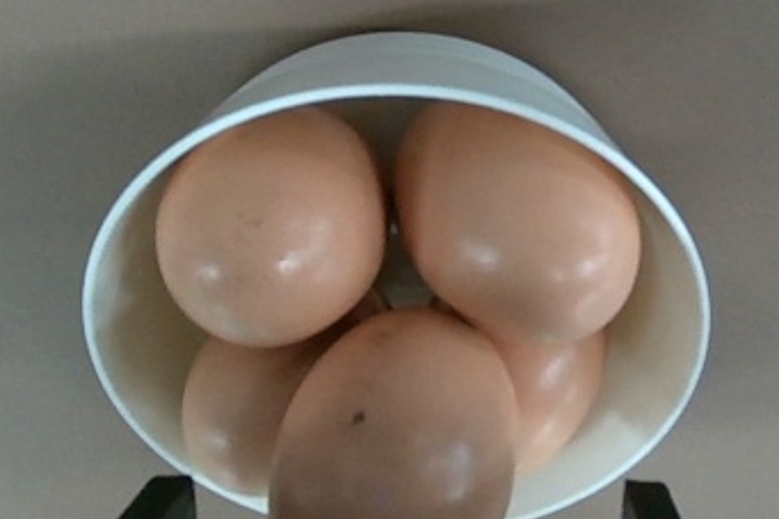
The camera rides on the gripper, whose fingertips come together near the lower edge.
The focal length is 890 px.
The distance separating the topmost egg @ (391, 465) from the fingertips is 2.7 centimeters.
